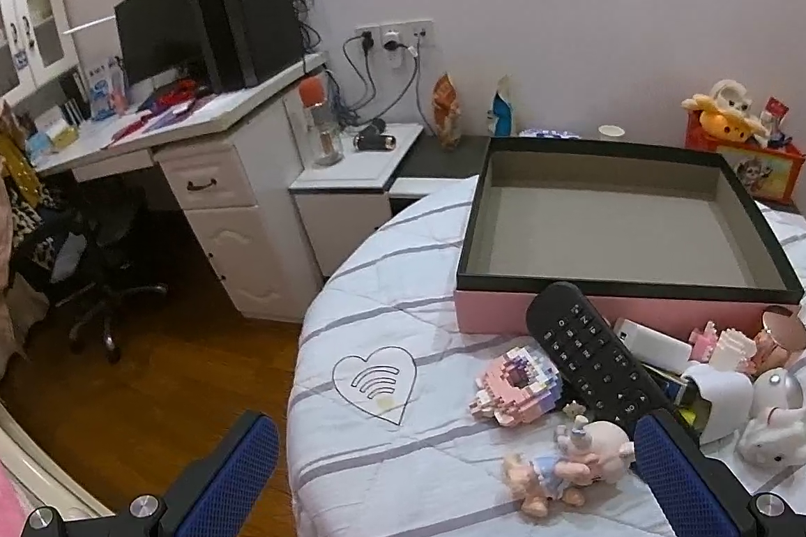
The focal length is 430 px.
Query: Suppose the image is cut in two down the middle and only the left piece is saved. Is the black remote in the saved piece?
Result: no
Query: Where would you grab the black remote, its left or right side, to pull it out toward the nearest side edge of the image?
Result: right
